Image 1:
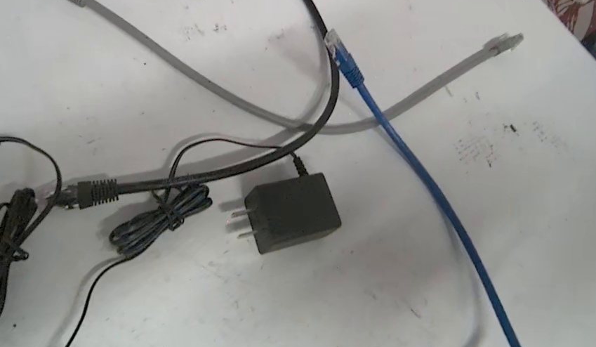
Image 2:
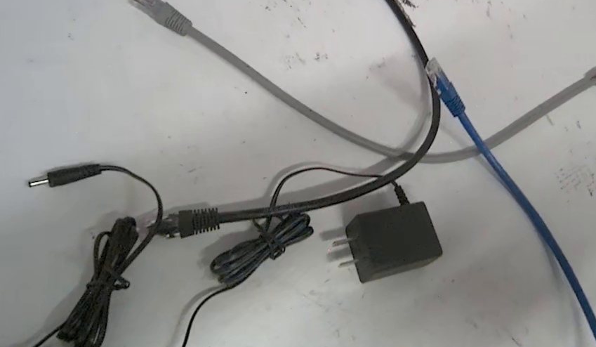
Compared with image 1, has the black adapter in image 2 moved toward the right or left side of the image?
right

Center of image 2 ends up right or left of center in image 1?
left

